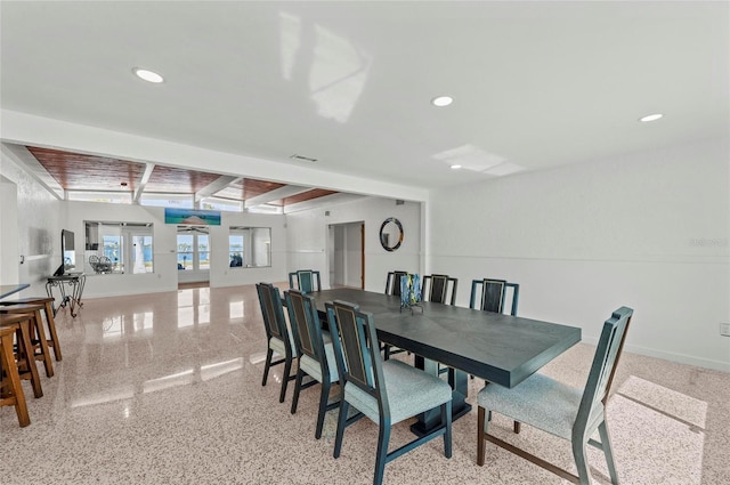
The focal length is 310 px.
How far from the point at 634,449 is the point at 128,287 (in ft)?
34.5

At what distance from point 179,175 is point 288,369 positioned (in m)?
5.34

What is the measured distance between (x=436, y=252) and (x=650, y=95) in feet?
13.5

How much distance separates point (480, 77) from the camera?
2.06m

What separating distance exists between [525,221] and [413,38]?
3.93m

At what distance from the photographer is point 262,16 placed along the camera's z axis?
1.51m

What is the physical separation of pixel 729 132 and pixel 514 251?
2546mm

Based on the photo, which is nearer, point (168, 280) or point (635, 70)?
point (635, 70)

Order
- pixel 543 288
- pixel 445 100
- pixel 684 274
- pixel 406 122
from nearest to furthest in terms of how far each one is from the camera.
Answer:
pixel 445 100
pixel 406 122
pixel 684 274
pixel 543 288

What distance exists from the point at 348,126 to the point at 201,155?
6.03 feet

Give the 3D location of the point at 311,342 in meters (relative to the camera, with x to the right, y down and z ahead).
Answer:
(-0.40, 0.75, 2.31)

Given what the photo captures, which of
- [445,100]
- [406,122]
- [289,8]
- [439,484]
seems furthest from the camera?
[406,122]

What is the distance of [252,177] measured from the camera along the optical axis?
4039 mm

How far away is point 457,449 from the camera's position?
205 cm

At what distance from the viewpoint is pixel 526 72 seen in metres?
2.01

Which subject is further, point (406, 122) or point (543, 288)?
point (543, 288)

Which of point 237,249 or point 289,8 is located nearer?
point 289,8

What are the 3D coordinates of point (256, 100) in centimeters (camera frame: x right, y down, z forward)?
(-85, -110, 242)

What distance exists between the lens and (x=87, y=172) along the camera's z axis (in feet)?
19.3

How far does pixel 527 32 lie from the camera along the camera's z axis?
64.4 inches

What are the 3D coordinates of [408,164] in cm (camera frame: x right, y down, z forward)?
(61, -108, 430)

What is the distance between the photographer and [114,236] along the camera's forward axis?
8.63m

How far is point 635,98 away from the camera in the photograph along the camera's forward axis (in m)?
2.37
